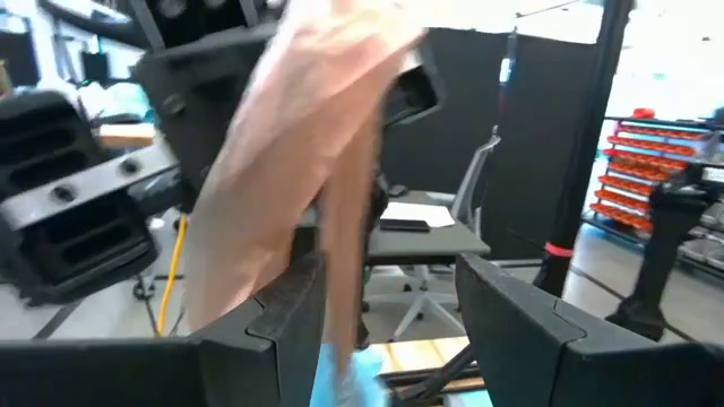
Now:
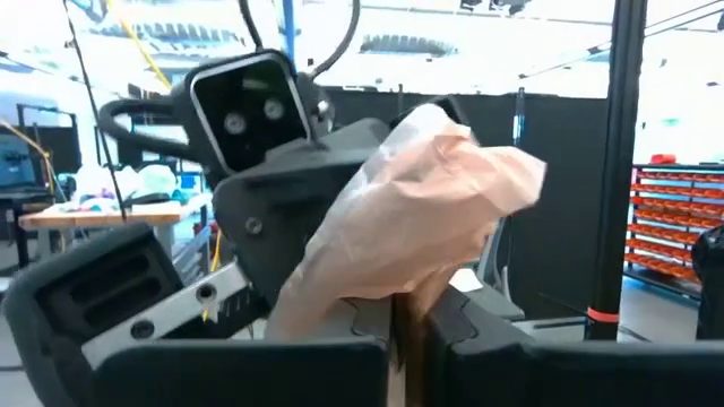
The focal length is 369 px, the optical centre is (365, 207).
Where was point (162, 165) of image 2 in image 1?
[133, 84]
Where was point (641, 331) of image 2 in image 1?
[595, 274]
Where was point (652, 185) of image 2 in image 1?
[628, 139]
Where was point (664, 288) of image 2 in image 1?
[622, 238]
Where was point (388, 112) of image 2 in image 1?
hidden
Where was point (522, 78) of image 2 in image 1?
[518, 17]
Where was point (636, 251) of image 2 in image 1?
[603, 202]
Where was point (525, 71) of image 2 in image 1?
[522, 11]
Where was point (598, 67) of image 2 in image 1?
[594, 10]
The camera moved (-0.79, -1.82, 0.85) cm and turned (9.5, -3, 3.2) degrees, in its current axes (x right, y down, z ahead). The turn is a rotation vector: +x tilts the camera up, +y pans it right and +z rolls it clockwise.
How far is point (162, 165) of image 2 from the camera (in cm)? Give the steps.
Same point in image 1: (133, 84)
Lens distortion: small
With the camera's turn undone = (133, 84) rotated by (-9.5, 3, -3.2) degrees = (163, 163)
Parallax in y = 163 - 165 = -2 px, too small to triangulate
Depth by eye ≈ 224.8 cm
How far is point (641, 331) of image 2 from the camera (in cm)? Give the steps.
Same point in image 1: (595, 274)
Lens distortion: small
With the camera's turn undone = (595, 274) rotated by (-9.5, 3, -3.2) degrees = (639, 329)
Parallax in x = 639 - 641 = -2 px, too small to triangulate
Depth by eye ≈ 257.9 cm
